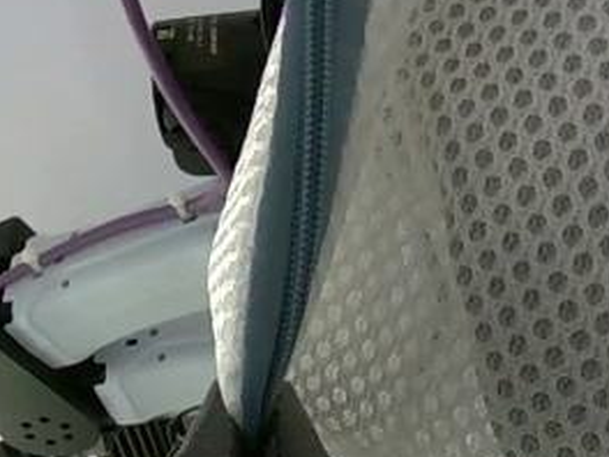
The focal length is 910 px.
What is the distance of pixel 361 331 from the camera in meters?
0.14

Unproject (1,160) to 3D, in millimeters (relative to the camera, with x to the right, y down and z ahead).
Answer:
(-296, -66, 871)

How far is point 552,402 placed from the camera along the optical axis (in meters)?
0.13

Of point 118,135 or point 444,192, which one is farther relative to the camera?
point 118,135

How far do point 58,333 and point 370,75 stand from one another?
0.39 m

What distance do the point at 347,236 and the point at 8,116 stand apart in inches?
30.47

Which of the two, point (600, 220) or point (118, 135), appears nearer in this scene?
point (600, 220)

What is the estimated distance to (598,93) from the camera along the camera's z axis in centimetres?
14.1

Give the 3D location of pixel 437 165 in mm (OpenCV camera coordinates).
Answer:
(20, -10, 138)

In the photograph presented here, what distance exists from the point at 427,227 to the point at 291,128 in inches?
1.05

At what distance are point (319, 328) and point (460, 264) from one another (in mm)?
23

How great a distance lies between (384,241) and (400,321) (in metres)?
0.01

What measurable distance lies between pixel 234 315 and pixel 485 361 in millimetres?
38

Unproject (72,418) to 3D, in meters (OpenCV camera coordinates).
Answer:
(-0.137, 0.112, 0.523)

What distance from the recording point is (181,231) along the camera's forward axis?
1.503 feet

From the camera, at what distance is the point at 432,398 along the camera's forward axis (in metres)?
0.14

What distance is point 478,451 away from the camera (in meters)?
0.14

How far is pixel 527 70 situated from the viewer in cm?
14.3

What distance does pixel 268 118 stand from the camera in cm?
13.2

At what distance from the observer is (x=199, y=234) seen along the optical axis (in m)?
0.45
